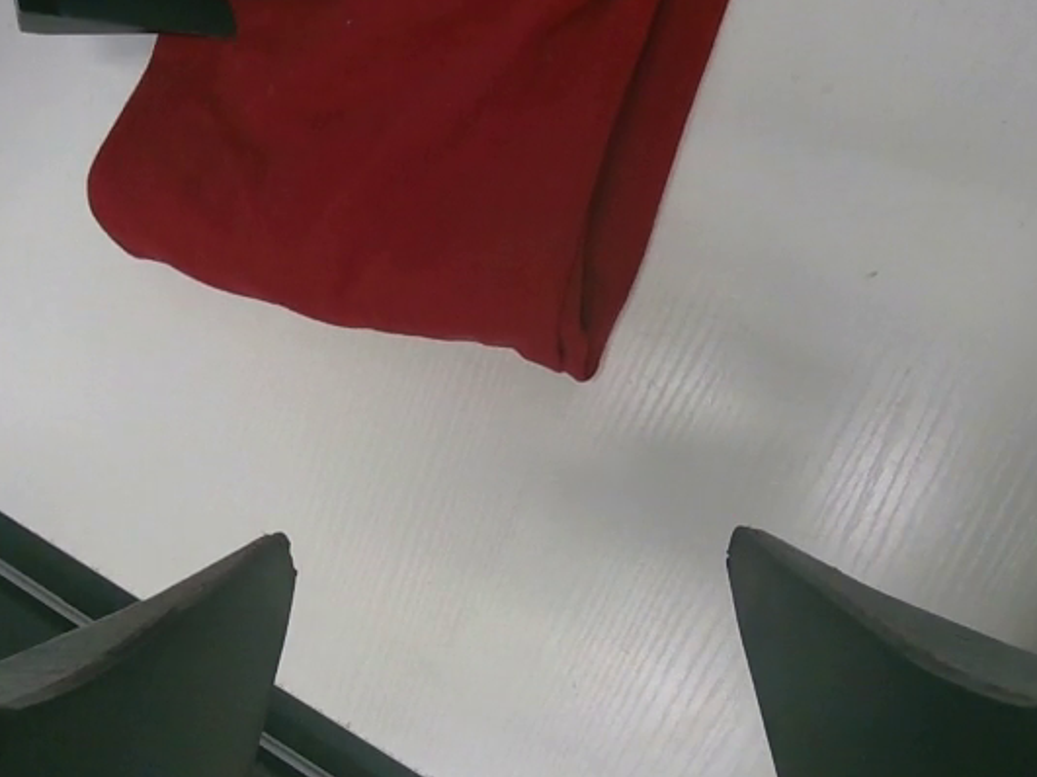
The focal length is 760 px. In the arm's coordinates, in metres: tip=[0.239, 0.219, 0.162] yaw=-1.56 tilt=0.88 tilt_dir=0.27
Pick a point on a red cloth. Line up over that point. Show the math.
Red cloth: at (432, 159)
Where the gripper would land: (630, 487)
Error right in the picture ≈ -0.071 m
Error up in the picture ≈ 0.126 m
Picture right, in the arm's axes = (cos(yaw), sin(yaw)) = (cos(-1.56), sin(-1.56)) = (0.011, -1.000)
Picture up, in the arm's axes = (-sin(yaw), cos(yaw)) = (1.000, 0.011)
Move = error right · picture right + error up · picture up = -0.071 · (0.011, -1.000) + 0.126 · (1.000, 0.011) = (0.125, 0.072) m
New position = tip + move = (0.239, 0.219) + (0.125, 0.072) = (0.364, 0.291) m
Length of the move = √(0.125² + 0.072²) = 0.144 m
Lined up before the move (within 0.02 m)? 0.144 ≥ 0.02, so no
